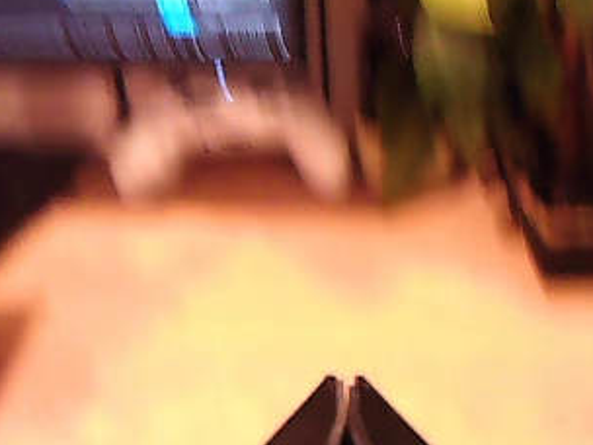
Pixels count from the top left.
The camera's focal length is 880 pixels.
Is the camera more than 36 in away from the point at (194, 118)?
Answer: No.
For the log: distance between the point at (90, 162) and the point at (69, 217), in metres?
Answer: The distance is about 0.082 m.
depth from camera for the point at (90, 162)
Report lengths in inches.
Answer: Its depth is about 25.1 in.
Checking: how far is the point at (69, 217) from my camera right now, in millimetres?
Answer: Close to 564 mm.
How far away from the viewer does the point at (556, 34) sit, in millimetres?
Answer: Somewhere near 425 mm.
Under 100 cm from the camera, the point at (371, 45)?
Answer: Yes.
